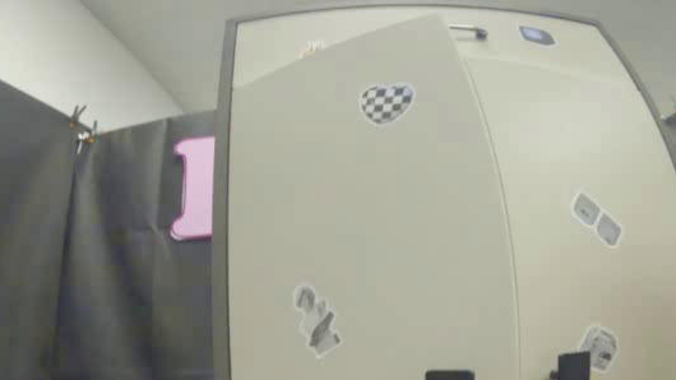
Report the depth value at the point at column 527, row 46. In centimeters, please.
The range from the camera to the point at column 527, row 46 is 51.0 centimeters.

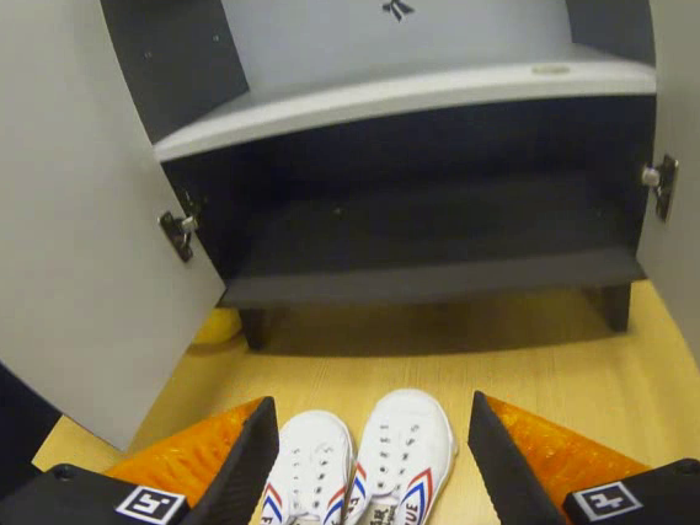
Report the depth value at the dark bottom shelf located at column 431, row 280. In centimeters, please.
The range from the camera to the dark bottom shelf located at column 431, row 280 is 37.6 centimeters.

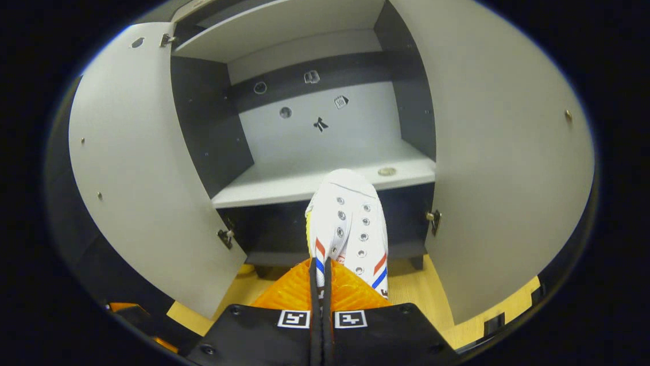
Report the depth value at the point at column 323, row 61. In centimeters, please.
The range from the camera to the point at column 323, row 61 is 41.0 centimeters.

